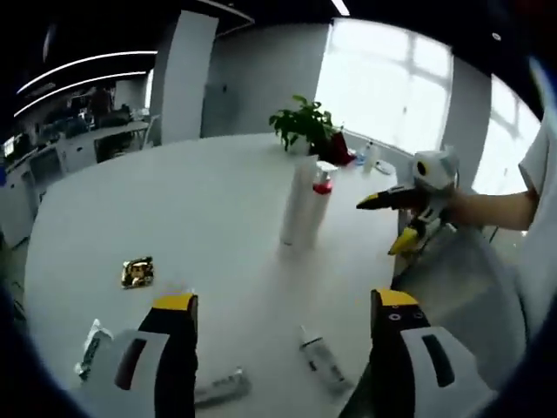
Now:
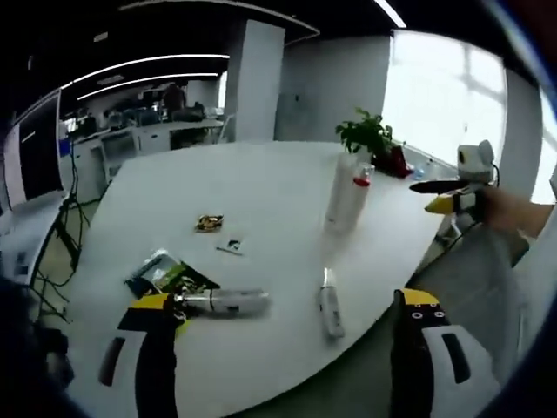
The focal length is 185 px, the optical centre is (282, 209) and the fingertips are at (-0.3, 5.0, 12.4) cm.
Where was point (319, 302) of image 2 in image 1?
[307, 359]
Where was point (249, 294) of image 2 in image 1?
[222, 383]
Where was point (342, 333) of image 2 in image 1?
[347, 387]
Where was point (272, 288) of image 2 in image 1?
[245, 358]
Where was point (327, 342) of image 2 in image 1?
[331, 396]
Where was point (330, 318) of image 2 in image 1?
[330, 376]
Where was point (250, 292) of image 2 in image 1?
[222, 380]
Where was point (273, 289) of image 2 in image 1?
[246, 359]
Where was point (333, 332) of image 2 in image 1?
[337, 387]
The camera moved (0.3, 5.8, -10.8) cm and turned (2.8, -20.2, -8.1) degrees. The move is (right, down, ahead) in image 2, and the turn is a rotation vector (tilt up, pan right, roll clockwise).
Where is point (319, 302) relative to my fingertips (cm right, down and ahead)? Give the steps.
Same point in image 1: (307, 359)
Lens distortion: too large to triangulate
Estimated depth ≈ 26.7 cm
Right of the camera ≈ 5.9 cm
Down from the camera ≈ 15.0 cm
Offset = (right, down, depth) - fingertips = (5.9, 15.0, 26.7) - (-0.3, 5.0, 12.4) = (6.2, 10.0, 14.3) cm
Between the fingers? no
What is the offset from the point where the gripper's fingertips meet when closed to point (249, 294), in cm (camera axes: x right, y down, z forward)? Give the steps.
Same point in image 1: (222, 383)
Lens distortion: too large to triangulate
Estimated depth ≈ 24.1 cm
Right of the camera ≈ -4.7 cm
Down from the camera ≈ 12.2 cm
Offset = (right, down, depth) - fingertips = (-4.7, 12.2, 24.1) - (-0.3, 5.0, 12.4) = (-4.4, 7.2, 11.7) cm
Between the fingers? no
